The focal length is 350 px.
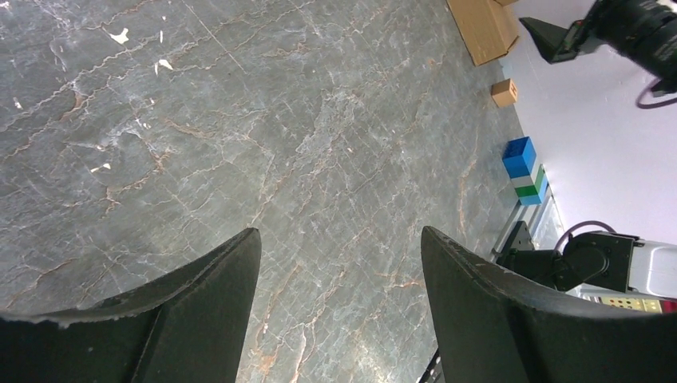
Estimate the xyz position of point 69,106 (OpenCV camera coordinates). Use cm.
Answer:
(-13.8, -4.3, 17.2)

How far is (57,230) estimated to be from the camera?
0.531ft

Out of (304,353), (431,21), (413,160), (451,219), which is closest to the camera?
(304,353)

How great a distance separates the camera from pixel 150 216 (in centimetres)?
19.0

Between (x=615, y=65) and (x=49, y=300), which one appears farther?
(x=615, y=65)

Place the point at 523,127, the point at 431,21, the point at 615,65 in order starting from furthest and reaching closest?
the point at 523,127 > the point at 615,65 > the point at 431,21

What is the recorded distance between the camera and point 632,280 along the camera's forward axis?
1.249 ft

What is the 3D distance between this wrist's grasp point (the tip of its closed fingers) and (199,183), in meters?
0.11

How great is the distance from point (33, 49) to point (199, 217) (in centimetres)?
11.4

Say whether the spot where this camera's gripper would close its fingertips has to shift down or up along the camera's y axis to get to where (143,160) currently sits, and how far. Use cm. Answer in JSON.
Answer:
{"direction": "up", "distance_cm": 3.6}

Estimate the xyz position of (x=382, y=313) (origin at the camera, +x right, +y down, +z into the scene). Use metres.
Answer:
(0.034, 0.108, 0.306)

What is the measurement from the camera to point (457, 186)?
1.446 feet

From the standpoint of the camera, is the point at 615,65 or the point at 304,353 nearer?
the point at 304,353

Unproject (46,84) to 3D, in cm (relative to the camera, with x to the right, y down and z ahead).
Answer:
(-14.6, -5.3, 16.7)

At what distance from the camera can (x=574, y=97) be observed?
610 millimetres

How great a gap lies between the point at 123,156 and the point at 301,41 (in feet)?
0.56

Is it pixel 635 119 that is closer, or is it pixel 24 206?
pixel 24 206

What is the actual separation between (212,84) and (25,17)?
0.09 meters

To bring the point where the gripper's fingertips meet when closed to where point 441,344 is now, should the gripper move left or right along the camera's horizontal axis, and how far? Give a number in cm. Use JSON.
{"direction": "right", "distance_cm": 3.6}

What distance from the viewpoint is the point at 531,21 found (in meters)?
0.49

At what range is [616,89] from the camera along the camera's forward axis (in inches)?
22.50

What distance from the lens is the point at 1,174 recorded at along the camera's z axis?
151 millimetres

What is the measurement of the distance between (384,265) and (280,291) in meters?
0.11

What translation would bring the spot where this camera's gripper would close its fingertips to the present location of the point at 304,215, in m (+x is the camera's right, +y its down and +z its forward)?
(-0.028, -0.001, 0.115)

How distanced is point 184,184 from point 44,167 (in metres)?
0.06

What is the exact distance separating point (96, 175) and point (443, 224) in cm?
33.5

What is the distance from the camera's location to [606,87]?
0.58 m
